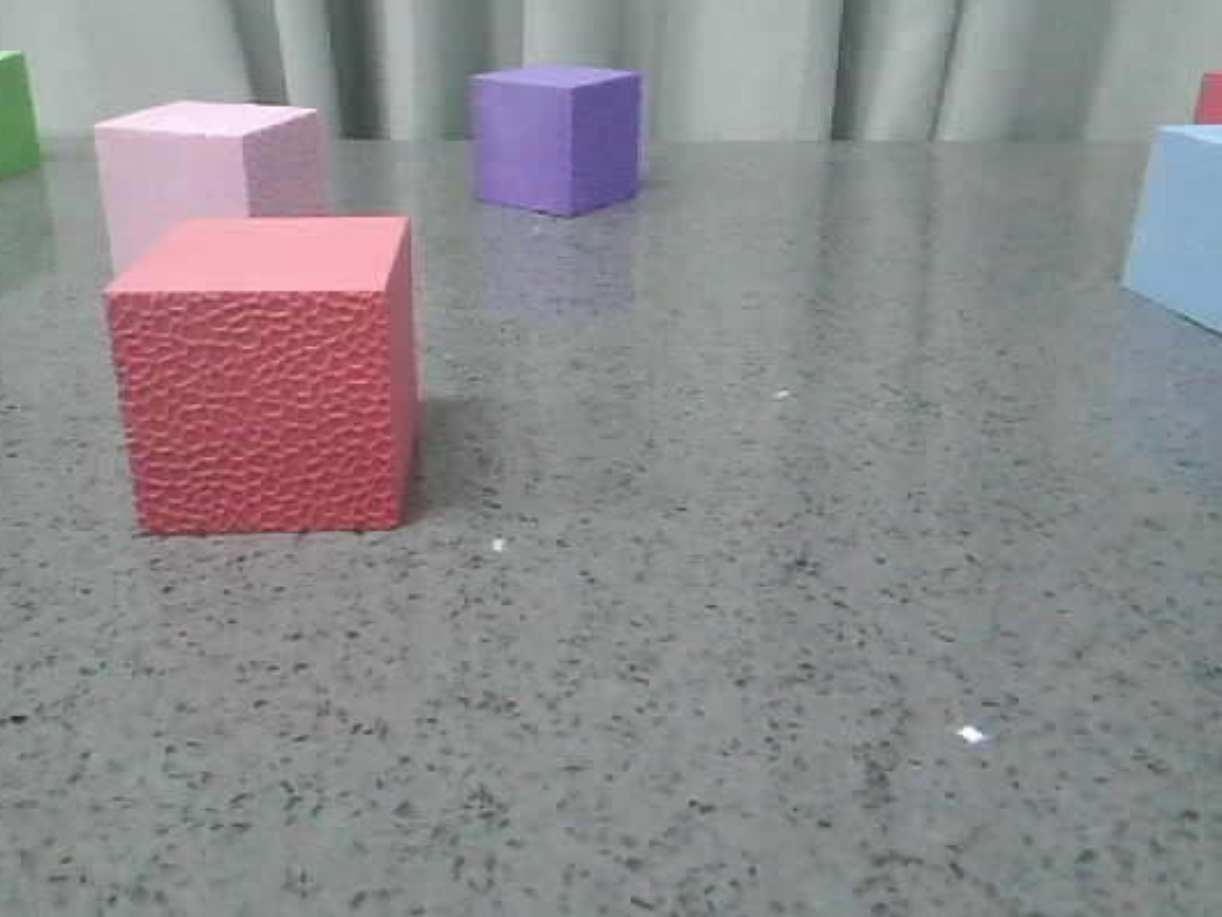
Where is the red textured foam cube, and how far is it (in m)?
(269, 366), 0.249 m
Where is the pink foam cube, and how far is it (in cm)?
(192, 160), 40.9 cm
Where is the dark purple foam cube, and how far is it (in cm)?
(564, 142), 51.8 cm
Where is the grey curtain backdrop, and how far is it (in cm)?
(747, 3), 67.6 cm
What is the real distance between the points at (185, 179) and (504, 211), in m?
0.176
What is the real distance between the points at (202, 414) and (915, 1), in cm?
56.2
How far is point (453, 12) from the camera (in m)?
0.711
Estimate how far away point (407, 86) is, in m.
0.706
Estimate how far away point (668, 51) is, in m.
0.729
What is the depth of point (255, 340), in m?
0.247
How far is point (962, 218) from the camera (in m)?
0.717
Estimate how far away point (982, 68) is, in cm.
68.3
